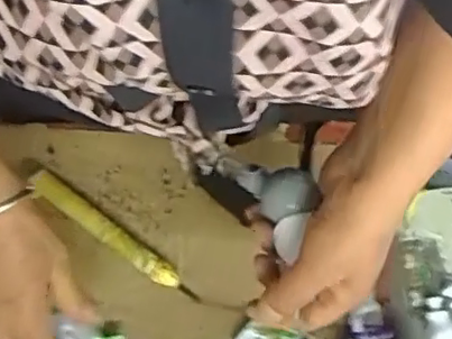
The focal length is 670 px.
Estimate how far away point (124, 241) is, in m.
0.492
